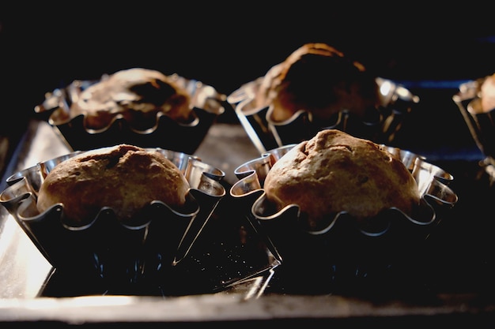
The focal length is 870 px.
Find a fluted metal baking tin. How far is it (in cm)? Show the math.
Pixel: (341, 225)
Edges: (245, 214), (454, 204)
Size in pixels = √((454 - 245)² + (214 - 204)²) = 209 px
Real size ≈ 8.7 cm
Distance from the camera = focal length × real size / size in pixels = 870 × 8.7 / 209 = 36.2 cm
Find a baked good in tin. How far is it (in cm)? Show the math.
Pixel: (341, 178)
Edges: (266, 175), (417, 185)
Size in pixels = √((417 - 266)² + (185 - 175)²) = 151 px
Real size ≈ 6.5 cm
Distance from the camera = focal length × real size / size in pixels = 870 × 6.5 / 151 = 37.5 cm
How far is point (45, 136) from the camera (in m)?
0.544
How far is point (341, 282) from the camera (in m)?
0.373
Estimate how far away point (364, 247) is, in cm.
35.5
